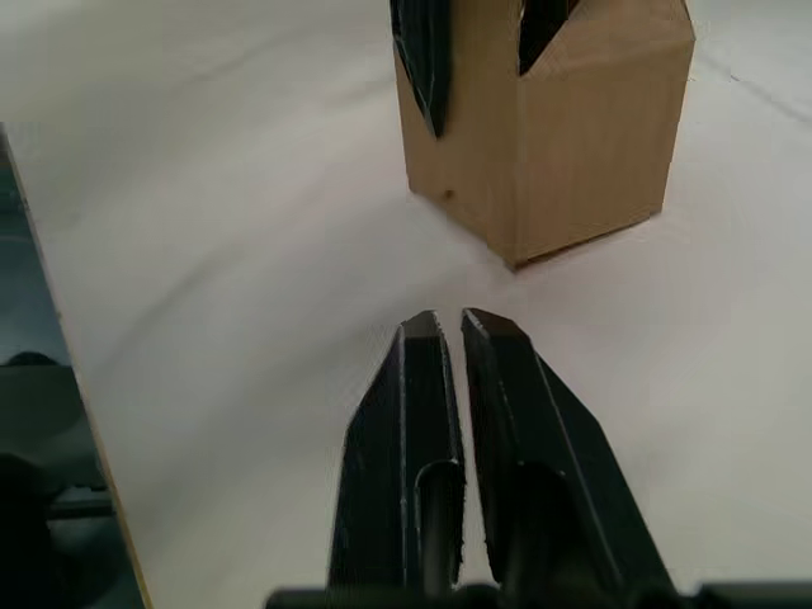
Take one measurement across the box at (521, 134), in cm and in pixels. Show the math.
Physical span ≈ 11.2 cm
Edges: (402, 134), (675, 134)
Span in pixels = 675 − 402 = 273 px
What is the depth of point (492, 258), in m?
0.210
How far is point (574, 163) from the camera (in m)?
0.181
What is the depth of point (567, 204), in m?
0.192
